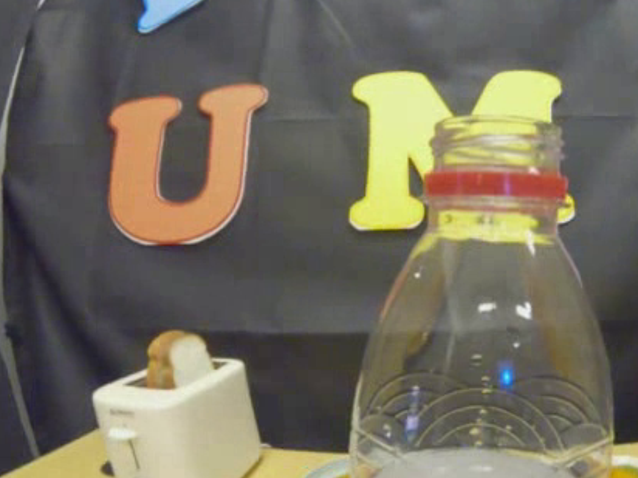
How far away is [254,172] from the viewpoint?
2.683 feet

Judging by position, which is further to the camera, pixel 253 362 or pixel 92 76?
pixel 92 76

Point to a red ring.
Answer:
(494, 181)

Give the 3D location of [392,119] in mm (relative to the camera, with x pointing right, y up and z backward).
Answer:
(109, 219, -788)

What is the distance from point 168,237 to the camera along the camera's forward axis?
83.1 cm

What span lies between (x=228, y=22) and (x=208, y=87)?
0.528 ft

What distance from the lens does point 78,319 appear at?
85.1cm

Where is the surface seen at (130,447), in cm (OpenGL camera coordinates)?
(-21.7, -24.0, -47.5)

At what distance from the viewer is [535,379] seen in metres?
0.08

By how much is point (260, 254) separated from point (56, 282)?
0.42 metres

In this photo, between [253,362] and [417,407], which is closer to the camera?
[417,407]

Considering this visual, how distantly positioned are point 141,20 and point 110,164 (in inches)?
14.39

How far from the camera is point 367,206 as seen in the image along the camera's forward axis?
0.77 meters

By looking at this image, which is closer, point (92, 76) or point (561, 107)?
point (561, 107)

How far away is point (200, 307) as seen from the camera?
2.610ft

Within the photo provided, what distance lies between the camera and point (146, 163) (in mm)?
865

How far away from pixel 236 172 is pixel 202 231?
12.0 cm

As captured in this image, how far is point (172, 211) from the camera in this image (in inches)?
32.97
